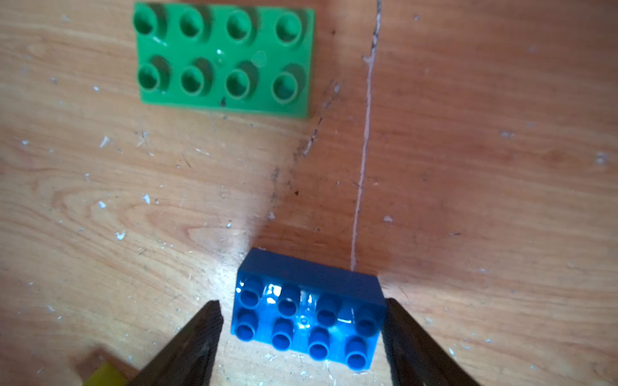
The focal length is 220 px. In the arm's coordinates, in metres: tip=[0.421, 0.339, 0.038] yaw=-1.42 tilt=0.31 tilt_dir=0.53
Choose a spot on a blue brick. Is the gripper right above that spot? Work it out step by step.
Blue brick: at (307, 314)
Spot straight below the gripper: (304, 312)
Gap right in the image ≈ 0.002 m
Gap up in the image ≈ 0.002 m
Image right, in the arm's axes = (cos(yaw), sin(yaw)) = (cos(-1.42), sin(-1.42)) = (0.150, -0.989)
Image up, in the arm's axes = (-sin(yaw), cos(yaw)) = (0.989, 0.150)
Move = gap right × image right + gap up × image up = 0.002 × (0.150, -0.989) + 0.002 × (0.989, 0.150) = (0.002, -0.002) m
New position = tip + move = (0.421, 0.339) + (0.002, -0.002) = (0.423, 0.337) m
Distance to move = √(0.002² + (-0.002)²) = 0.003 m
Lined up (within 0.02 m)? 0.003 < 0.02, so yes
